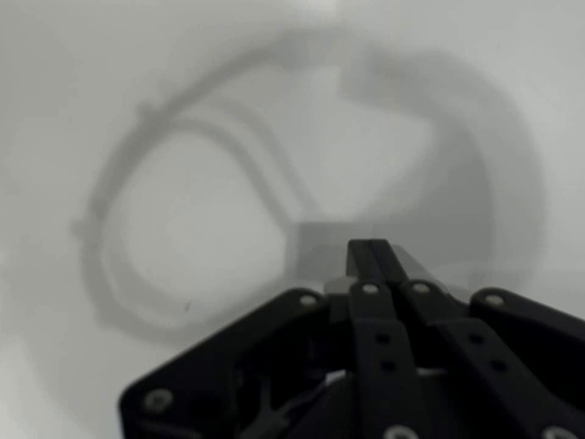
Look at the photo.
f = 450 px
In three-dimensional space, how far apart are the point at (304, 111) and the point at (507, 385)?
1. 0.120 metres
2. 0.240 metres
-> 1.
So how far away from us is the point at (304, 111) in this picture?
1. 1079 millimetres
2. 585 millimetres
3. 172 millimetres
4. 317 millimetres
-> 3.
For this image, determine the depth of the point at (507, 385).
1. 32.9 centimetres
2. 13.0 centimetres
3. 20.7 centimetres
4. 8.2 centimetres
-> 4.
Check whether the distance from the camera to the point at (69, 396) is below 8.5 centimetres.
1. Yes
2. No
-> 2.
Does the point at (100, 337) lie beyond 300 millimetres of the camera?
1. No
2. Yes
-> 1.
